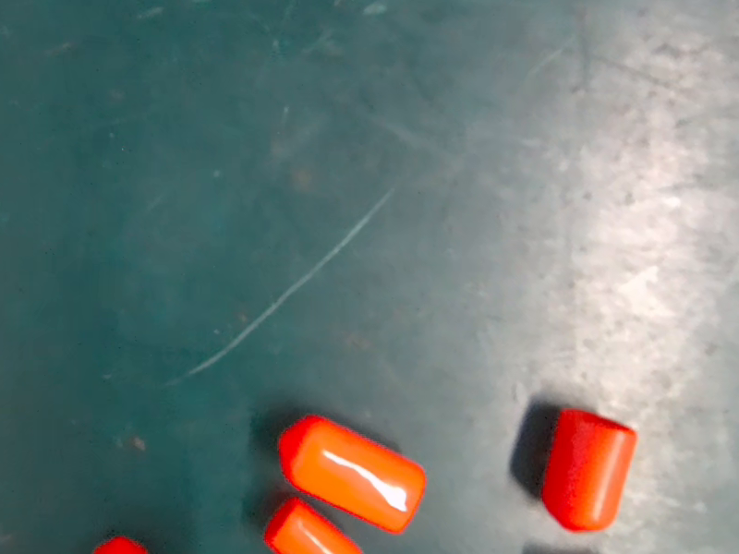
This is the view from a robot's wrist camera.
Please tell me the depth of the spot at pixel column 342, row 93 as seen from the camera.
(a) 17.2 cm (b) 10.8 cm
-> b
Tell me the distance from the camera to the spot at pixel column 246, row 245.
(a) 5.1 cm (b) 2.5 cm (c) 1.2 cm (d) 10.6 cm
-> d
I need the actual distance from the spot at pixel column 436, row 288 to the spot at pixel column 231, row 432, not the on-screen one.
(a) 16.8 cm (b) 8.5 cm (c) 4.3 cm (d) 33.2 cm
-> c
If I drew a straight line from the spot at pixel column 122, row 533 to the spot at pixel column 332, row 107, how long would it be?
(a) 20.5 cm (b) 8.1 cm (c) 12.8 cm
-> b
